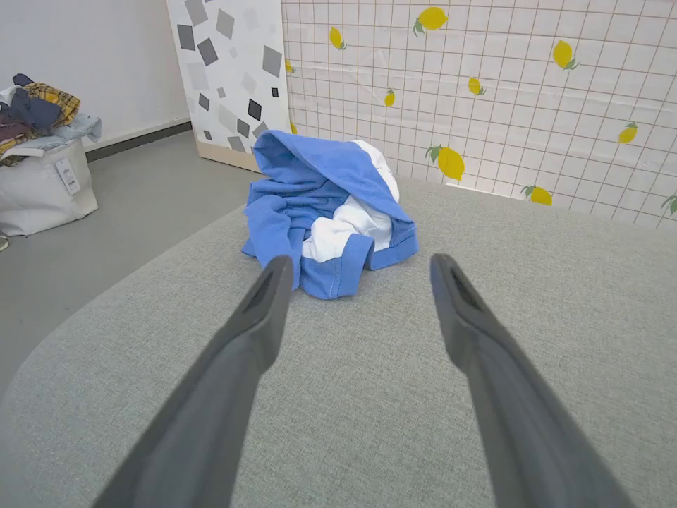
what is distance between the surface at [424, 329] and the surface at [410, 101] 33.9 inches
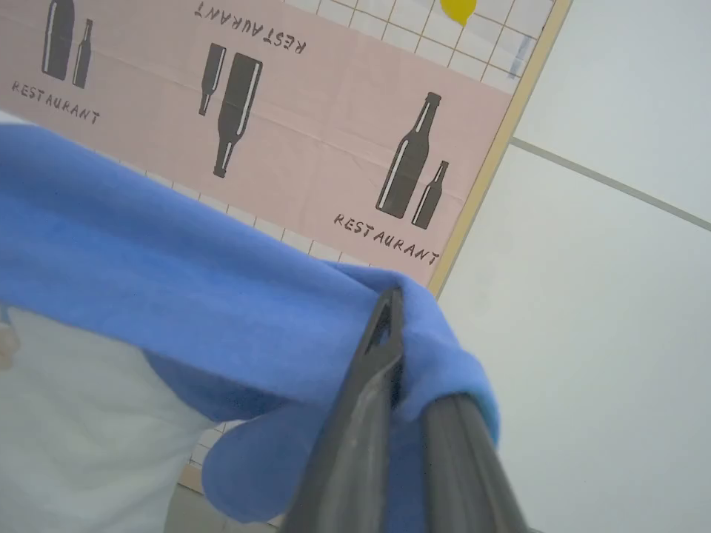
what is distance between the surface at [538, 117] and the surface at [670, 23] 11.7 inches
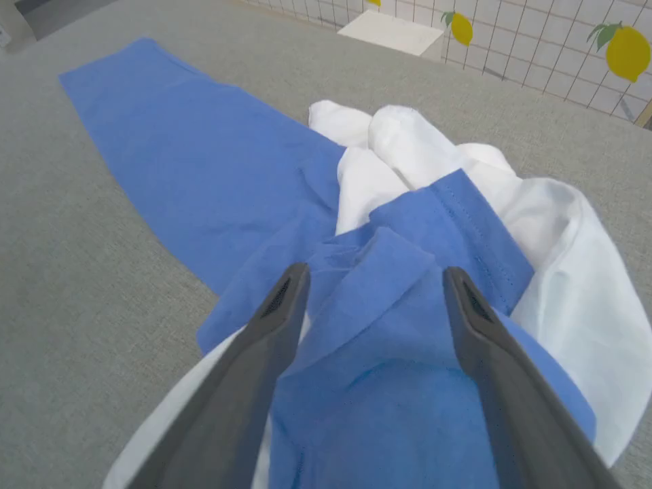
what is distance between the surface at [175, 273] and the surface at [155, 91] 8.2 inches
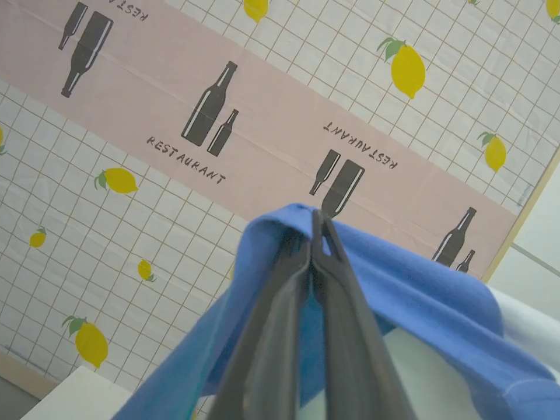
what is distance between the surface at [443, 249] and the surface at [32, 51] 41.6 inches
